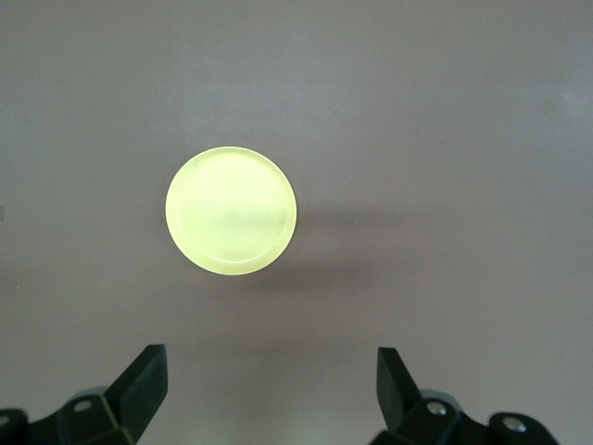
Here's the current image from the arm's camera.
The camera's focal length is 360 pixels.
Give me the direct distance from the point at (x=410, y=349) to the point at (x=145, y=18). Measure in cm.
My estimate is 62.3 centimeters.
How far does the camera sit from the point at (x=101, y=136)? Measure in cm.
50.2 centimeters, roughly.
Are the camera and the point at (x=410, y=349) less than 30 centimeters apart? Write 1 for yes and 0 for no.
0
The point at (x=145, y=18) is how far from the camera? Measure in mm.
It's 477 millimeters away.
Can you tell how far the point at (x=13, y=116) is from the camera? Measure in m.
Roughly 0.492 meters.
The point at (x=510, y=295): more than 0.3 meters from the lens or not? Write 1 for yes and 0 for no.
1
